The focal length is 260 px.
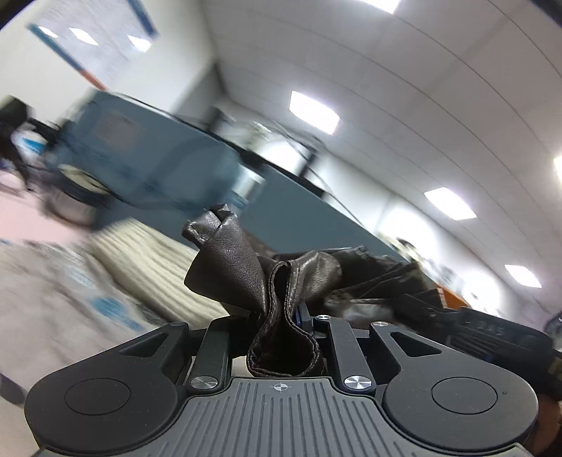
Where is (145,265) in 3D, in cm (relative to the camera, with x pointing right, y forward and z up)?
(-19.1, 32.9, -3.1)

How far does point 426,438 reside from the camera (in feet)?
0.122

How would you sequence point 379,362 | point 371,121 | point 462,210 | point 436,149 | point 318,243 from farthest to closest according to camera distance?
point 462,210
point 371,121
point 436,149
point 318,243
point 379,362

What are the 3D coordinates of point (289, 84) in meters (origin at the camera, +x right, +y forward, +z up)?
(0.086, 2.808, 1.969)

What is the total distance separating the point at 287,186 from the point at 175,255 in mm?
223

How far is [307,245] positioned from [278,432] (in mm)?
431

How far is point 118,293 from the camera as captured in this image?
275 millimetres

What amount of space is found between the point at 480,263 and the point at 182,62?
18.527 ft

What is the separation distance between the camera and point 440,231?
3.903 meters

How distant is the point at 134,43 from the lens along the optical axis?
155.3 cm

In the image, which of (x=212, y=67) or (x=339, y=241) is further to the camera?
(x=212, y=67)

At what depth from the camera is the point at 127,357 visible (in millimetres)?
64

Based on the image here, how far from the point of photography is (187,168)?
17.64 inches

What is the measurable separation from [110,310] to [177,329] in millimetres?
217

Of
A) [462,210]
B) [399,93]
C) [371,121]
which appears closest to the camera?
[399,93]

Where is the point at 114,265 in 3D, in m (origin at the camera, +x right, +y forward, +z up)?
(-0.224, 0.296, -0.029)

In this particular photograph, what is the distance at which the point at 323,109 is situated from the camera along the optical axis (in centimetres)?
298.4

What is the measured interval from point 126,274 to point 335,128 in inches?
137.42

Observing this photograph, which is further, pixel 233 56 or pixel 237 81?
pixel 237 81

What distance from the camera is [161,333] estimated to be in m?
0.082

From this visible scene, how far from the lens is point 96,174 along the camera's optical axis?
1.483 ft

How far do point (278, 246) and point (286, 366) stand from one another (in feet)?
1.216

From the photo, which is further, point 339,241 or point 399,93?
point 399,93
